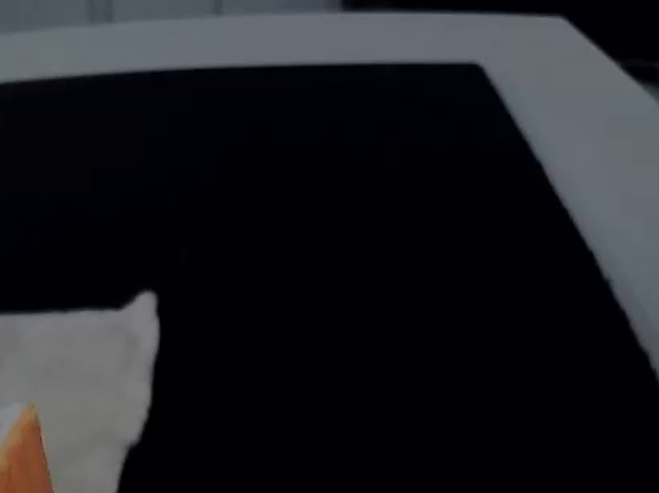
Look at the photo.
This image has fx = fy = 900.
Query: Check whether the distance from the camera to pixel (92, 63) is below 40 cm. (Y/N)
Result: N
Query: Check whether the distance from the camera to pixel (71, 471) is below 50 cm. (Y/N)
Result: Y
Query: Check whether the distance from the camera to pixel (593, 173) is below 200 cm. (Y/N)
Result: Y
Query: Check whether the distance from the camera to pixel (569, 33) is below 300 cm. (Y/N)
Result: Y
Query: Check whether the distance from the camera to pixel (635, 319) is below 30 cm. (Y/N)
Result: N
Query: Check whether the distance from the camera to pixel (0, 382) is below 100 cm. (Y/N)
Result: Y
